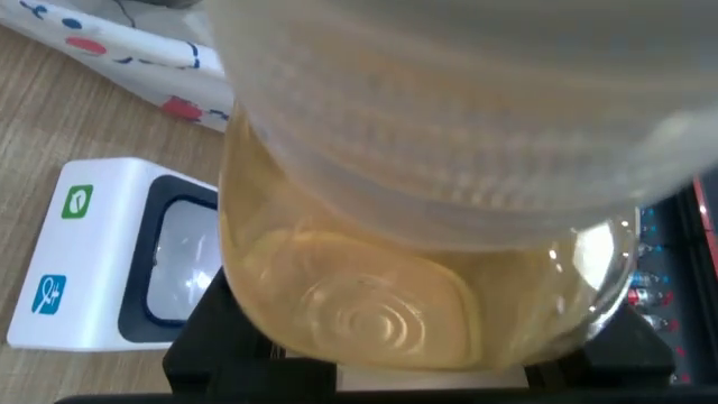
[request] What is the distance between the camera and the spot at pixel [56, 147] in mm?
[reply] 195 mm
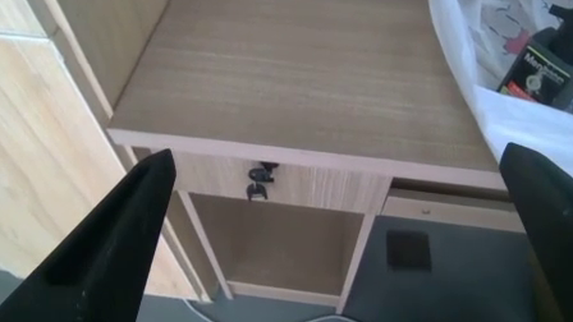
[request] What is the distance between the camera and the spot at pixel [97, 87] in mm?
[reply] 439 mm
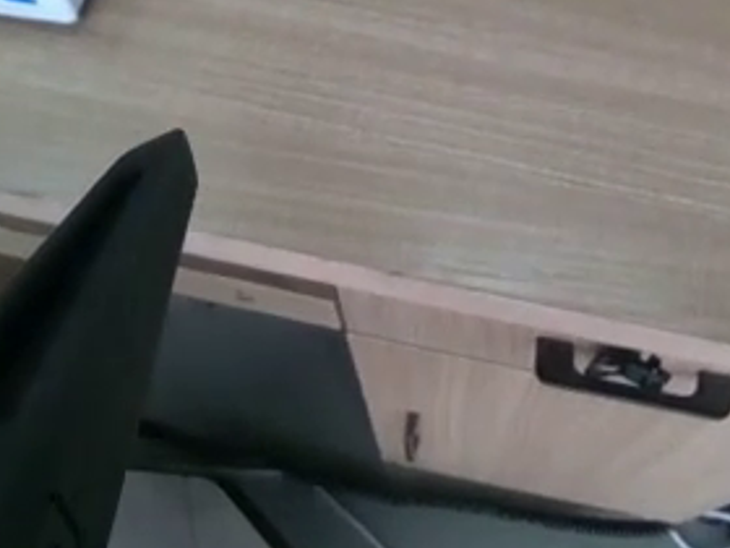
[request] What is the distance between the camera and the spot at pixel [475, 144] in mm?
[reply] 393 mm
